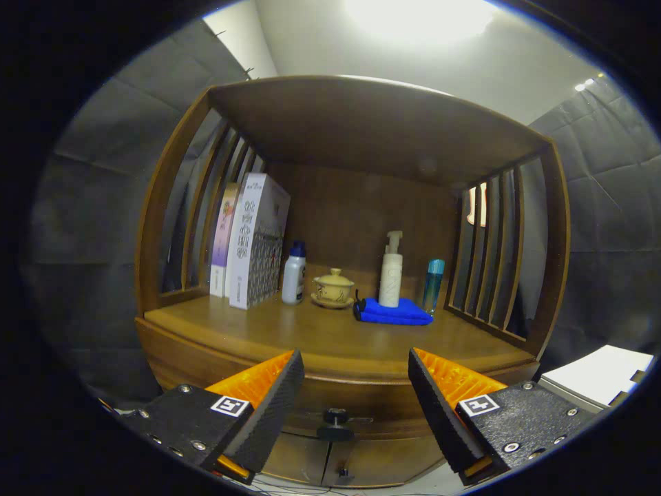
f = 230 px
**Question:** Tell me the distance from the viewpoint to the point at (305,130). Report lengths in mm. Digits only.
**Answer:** 349

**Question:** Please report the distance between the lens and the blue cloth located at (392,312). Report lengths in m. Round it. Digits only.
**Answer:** 0.36

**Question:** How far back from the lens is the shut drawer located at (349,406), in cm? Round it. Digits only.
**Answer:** 17

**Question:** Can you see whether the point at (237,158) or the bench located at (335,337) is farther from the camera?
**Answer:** point at (237,158)

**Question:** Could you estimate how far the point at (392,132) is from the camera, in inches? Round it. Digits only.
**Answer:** 12

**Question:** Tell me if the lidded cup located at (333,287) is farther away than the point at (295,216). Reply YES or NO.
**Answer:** NO

